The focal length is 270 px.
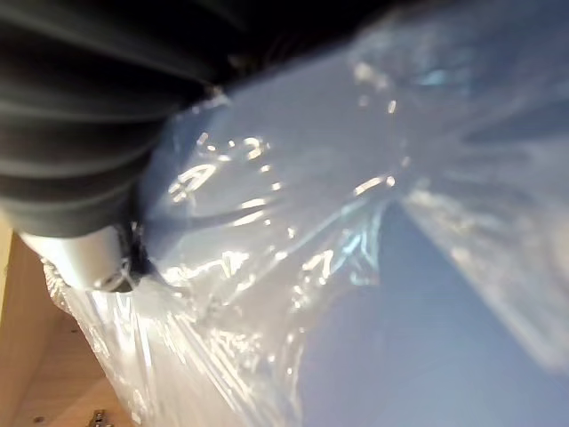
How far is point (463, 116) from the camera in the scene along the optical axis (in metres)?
0.07

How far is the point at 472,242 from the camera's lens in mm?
75

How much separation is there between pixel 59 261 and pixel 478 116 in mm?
139

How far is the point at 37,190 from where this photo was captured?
0.232 ft

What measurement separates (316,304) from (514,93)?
0.266 ft

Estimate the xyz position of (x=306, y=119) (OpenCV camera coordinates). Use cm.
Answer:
(0.8, -3.0, 7.9)

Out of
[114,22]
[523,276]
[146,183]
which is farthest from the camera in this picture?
[146,183]

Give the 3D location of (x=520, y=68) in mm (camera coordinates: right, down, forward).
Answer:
(60, -38, 66)

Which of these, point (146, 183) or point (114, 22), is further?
point (146, 183)

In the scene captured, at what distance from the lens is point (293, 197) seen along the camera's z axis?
8.7cm

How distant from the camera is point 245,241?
0.10m

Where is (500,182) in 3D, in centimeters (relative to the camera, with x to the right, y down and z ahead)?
(5.9, -1.1, 7.1)

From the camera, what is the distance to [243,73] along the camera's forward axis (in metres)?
0.08

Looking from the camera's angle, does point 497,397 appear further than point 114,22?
Yes

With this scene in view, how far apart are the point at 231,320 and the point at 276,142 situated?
70 mm

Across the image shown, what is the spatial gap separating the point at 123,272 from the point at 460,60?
0.433 ft

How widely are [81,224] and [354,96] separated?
91 millimetres

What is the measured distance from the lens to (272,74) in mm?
75

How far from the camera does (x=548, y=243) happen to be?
0.07 metres

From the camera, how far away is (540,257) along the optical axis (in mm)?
69

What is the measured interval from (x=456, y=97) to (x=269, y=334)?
0.10m

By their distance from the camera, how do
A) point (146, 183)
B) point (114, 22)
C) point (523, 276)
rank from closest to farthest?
point (114, 22) < point (523, 276) < point (146, 183)

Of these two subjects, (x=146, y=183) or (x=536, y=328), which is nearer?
(x=536, y=328)
